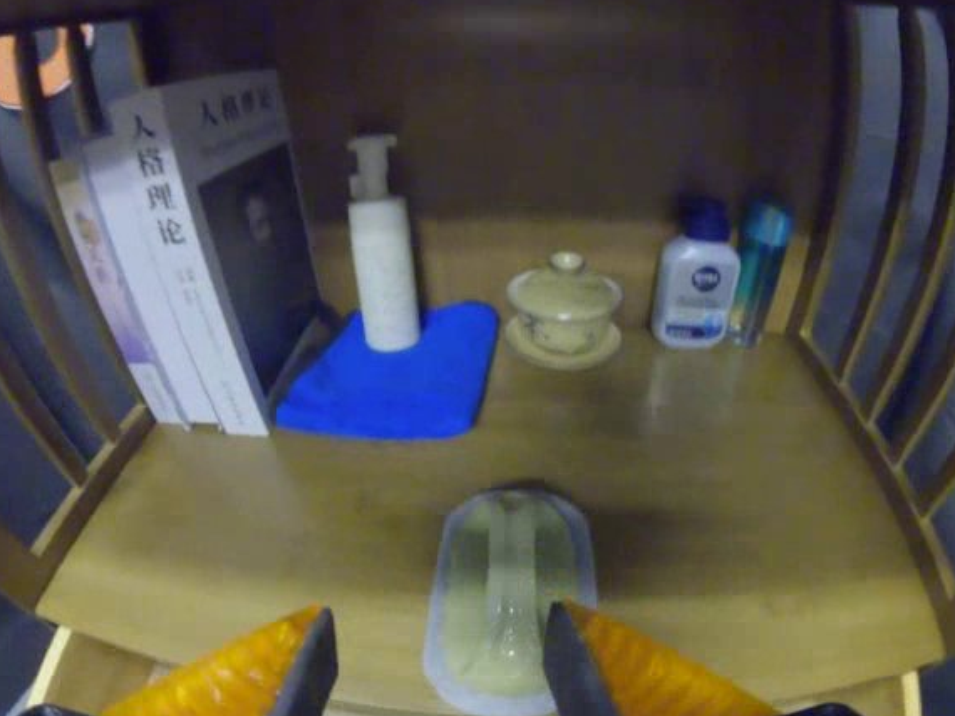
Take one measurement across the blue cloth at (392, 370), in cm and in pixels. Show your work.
Physical span ≈ 13.3 cm
Edges: (305, 370), (486, 370)
Span in pixels = 486 - 305 = 181 px
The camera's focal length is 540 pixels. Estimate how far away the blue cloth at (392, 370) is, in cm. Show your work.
Distance from the camera = focal length × physical span / span in pixels = 540 × 13.3 / 181 = 39.7 cm
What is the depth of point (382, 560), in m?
0.275
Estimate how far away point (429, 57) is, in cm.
31.1
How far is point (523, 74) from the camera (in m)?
0.314
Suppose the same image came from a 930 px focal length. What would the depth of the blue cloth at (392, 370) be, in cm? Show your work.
Distance from the camera = focal length × physical span / span in pixels = 930 × 13.3 / 181 = 68.3 cm
